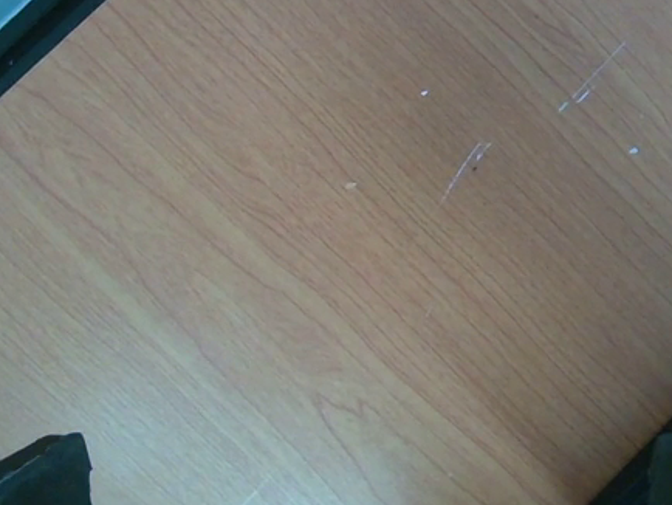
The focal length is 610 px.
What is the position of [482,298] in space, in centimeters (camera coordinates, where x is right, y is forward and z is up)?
(6.8, 27.9, -2.1)

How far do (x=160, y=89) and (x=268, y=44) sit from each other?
5.2cm

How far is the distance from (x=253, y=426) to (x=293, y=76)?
0.159 meters

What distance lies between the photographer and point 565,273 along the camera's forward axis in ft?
0.919

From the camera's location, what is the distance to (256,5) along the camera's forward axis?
27.4 cm

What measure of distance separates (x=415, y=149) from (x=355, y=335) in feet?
0.294

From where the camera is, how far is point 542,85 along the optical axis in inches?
10.98

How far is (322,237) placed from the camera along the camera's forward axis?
0.907ft

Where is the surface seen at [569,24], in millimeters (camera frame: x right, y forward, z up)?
(110, 279, 107)

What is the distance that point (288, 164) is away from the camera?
27.6 cm

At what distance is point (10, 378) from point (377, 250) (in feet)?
0.564

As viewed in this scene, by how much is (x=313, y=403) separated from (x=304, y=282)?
0.181 ft

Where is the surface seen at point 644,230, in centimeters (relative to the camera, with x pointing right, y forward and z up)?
(14.7, 28.1, 1.1)

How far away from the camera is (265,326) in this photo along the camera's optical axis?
10.86 inches

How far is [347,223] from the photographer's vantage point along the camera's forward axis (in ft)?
0.908

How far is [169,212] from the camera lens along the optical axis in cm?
27.4

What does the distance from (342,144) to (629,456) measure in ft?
0.660

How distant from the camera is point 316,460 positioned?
0.277m
